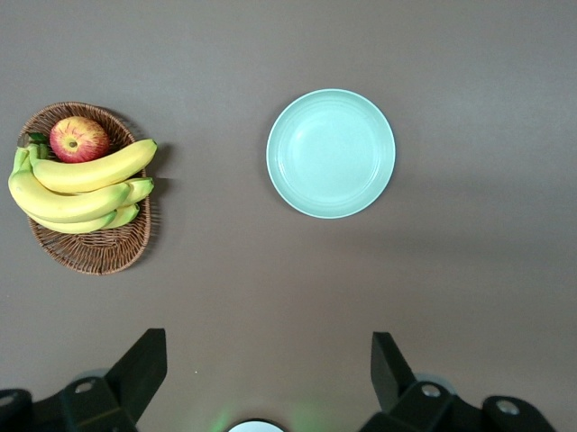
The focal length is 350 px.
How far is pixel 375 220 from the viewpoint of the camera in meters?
0.589

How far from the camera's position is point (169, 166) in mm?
577

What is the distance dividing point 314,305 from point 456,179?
1.063 ft

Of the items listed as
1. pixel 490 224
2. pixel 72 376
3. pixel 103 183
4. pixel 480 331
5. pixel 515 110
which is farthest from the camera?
pixel 72 376

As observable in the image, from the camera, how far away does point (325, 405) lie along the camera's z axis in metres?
0.682

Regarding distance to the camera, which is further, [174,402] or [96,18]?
[174,402]

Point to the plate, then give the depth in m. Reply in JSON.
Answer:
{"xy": [331, 153], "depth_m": 0.560}

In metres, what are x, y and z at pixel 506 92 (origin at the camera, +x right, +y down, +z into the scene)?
(0.332, -0.198, 0.535)

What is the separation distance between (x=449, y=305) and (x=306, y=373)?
0.967ft

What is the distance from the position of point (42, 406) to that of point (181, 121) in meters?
0.512

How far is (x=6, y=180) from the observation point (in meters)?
0.587

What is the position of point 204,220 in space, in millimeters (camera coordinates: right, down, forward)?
(-149, 0, 597)

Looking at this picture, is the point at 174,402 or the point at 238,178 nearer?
the point at 238,178

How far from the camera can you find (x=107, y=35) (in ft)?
1.737

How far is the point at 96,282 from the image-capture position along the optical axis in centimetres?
63.0

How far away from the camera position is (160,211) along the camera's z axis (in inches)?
23.43

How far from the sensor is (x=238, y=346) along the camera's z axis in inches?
25.78

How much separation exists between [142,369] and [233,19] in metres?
0.531
